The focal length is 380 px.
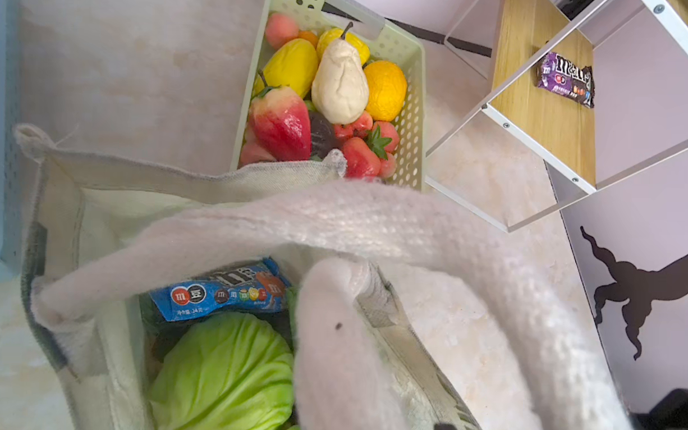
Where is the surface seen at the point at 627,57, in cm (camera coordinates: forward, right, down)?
(61.9, 51.1, -26.6)

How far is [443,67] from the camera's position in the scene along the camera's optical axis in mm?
665

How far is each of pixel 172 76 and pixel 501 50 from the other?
1.277 ft

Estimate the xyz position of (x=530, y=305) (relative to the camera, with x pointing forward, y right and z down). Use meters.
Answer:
(0.061, 0.033, 0.015)

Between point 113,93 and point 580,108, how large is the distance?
57.5cm

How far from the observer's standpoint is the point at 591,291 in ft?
2.259

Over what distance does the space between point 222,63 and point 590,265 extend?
2.366ft

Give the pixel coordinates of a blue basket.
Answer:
(8, 148)

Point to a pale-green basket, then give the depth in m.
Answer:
(416, 89), 0.509 m

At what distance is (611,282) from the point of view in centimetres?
65.4

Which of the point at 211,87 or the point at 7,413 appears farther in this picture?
the point at 211,87

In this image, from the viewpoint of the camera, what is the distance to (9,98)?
32.8cm

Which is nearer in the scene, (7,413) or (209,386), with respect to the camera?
(209,386)

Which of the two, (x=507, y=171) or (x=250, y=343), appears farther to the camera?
(x=507, y=171)

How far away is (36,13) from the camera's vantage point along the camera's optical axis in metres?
0.422

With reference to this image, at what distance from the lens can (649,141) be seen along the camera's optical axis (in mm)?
590

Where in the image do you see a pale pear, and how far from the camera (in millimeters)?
[340, 83], 432 millimeters

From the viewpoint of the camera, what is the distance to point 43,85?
403mm

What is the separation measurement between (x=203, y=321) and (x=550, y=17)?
611 millimetres

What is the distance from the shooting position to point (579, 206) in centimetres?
71.0
